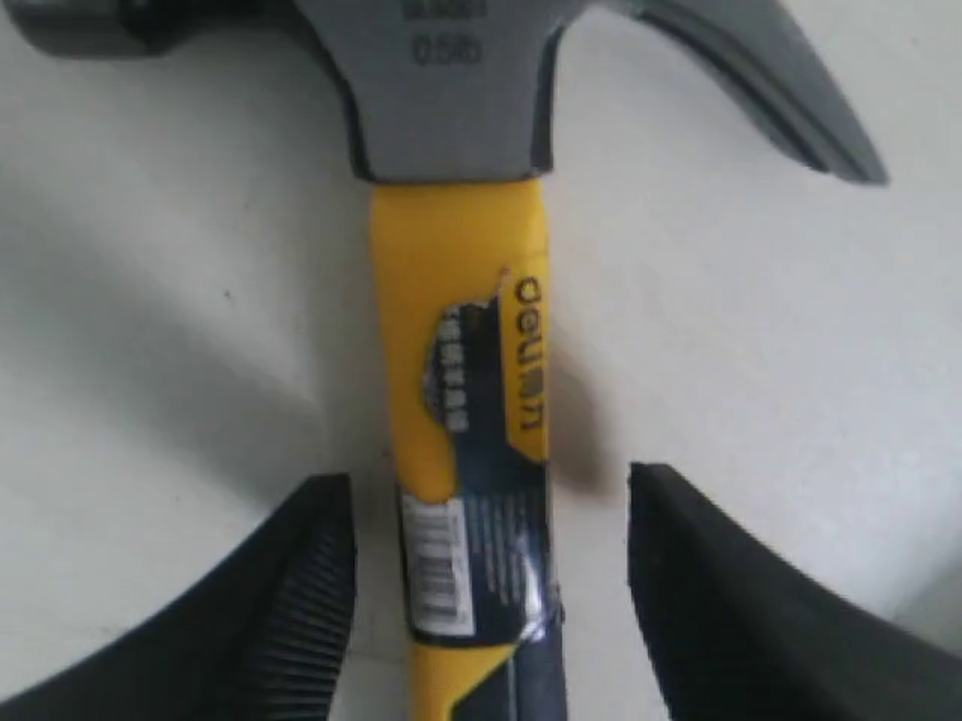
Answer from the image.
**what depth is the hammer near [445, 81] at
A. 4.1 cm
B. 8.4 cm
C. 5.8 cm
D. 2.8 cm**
B

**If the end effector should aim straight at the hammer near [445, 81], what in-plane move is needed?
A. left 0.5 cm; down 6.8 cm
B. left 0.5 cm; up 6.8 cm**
B

